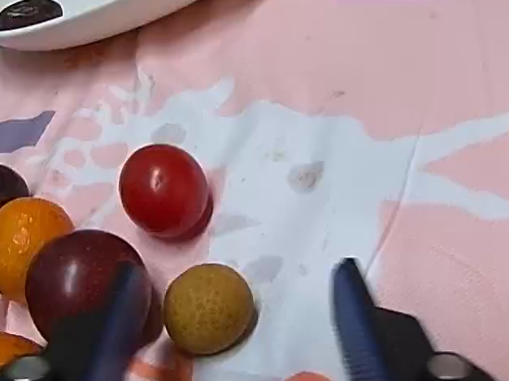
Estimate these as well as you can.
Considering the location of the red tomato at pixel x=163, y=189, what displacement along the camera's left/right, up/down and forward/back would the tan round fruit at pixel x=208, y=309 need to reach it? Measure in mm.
left 16 millimeters, up 29 millimeters, forward 30 millimeters
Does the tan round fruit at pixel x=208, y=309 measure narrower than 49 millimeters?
yes
